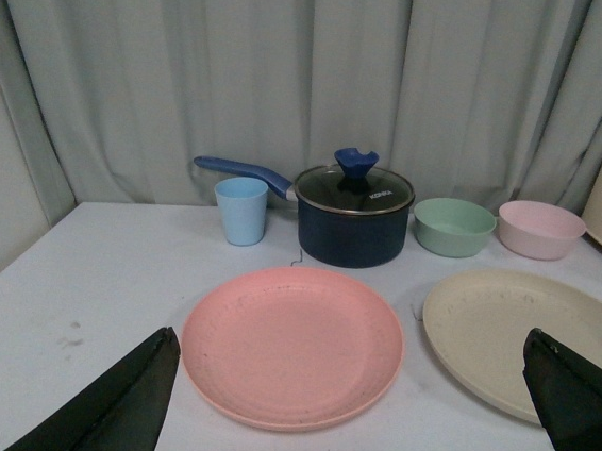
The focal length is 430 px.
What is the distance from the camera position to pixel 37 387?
0.402m

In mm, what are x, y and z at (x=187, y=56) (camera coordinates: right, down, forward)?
(-160, -238, 608)

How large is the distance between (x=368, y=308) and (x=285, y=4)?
404 mm

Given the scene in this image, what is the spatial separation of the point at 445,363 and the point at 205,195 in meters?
0.487

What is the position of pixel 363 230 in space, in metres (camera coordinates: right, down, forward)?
(0.081, 0.006, 0.553)

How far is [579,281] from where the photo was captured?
1.865 feet

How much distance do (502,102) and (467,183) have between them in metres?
0.134

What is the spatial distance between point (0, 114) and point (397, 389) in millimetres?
616

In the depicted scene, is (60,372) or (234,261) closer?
(60,372)

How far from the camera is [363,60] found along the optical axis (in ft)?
1.935

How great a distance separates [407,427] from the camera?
1.201 feet

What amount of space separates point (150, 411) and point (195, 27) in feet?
1.974

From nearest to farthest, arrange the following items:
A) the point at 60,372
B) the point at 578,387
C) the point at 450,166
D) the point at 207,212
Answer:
the point at 578,387
the point at 60,372
the point at 450,166
the point at 207,212

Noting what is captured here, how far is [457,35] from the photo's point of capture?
0.563 metres

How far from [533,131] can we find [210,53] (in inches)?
19.04

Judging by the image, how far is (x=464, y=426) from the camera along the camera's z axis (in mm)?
367

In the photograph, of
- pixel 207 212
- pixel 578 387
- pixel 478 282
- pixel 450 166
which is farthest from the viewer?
pixel 207 212

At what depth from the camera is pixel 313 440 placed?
0.354 meters

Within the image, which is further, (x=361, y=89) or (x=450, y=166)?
(x=450, y=166)

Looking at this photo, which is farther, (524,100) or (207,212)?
(207,212)

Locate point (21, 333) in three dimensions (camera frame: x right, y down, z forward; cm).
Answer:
(-31.3, 12.1, 46.9)

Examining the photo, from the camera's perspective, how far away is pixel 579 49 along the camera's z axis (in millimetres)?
578

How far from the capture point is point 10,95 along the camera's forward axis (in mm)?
592
